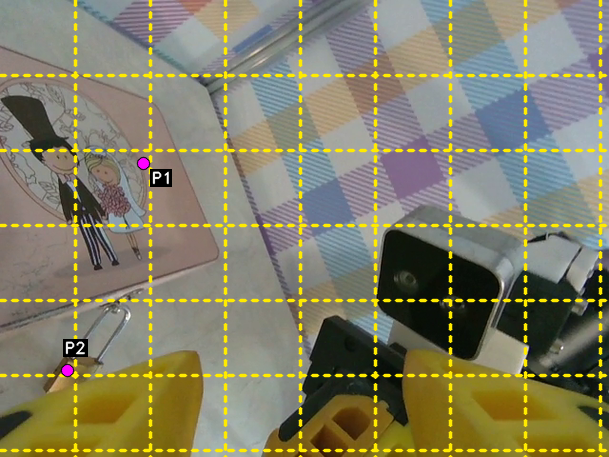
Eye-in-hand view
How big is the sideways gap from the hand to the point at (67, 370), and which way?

left by 16.3 cm

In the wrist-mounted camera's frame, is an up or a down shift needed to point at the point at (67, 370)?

down

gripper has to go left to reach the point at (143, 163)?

yes

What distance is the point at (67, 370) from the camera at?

approx. 25.8 cm

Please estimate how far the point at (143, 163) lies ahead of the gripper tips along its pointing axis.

approx. 24.8 cm

